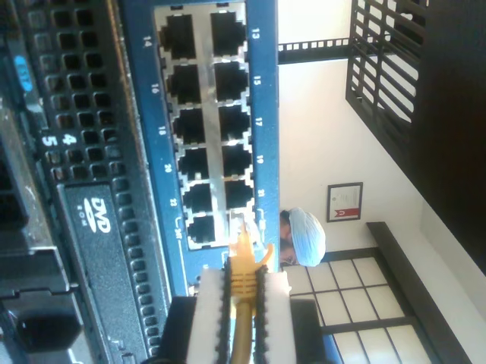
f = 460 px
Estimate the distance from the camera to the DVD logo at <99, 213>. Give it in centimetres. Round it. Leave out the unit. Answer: 15
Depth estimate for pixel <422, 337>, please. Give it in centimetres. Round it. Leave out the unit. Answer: 376
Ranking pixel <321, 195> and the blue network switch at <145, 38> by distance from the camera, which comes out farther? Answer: pixel <321, 195>
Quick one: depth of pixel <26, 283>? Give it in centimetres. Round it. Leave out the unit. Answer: 16
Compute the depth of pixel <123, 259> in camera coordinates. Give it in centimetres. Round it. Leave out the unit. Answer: 16
